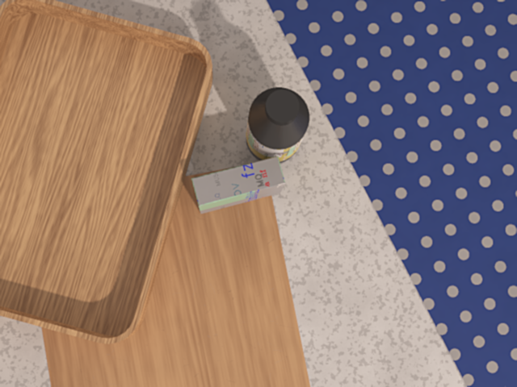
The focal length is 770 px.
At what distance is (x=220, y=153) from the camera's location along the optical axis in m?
0.815

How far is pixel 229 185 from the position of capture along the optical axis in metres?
0.739

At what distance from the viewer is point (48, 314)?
781mm

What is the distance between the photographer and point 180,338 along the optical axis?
787 mm

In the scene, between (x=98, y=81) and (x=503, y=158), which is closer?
(x=98, y=81)

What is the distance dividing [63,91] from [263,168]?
237 mm

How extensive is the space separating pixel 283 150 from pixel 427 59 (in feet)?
2.859

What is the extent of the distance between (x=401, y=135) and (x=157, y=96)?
0.785 metres

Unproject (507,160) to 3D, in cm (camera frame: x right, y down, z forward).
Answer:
(48.7, -6.5, 150.3)

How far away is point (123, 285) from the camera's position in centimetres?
78.8

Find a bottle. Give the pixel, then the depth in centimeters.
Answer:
[276, 124], 69.3 centimeters

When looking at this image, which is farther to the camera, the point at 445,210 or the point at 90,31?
the point at 445,210

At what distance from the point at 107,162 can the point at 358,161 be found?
77.0 cm

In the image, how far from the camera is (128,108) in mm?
813

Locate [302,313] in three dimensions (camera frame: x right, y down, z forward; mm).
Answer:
(46, 124, 796)

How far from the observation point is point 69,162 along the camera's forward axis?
0.803m

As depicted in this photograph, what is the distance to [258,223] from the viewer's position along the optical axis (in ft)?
2.644

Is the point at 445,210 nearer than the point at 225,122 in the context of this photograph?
No
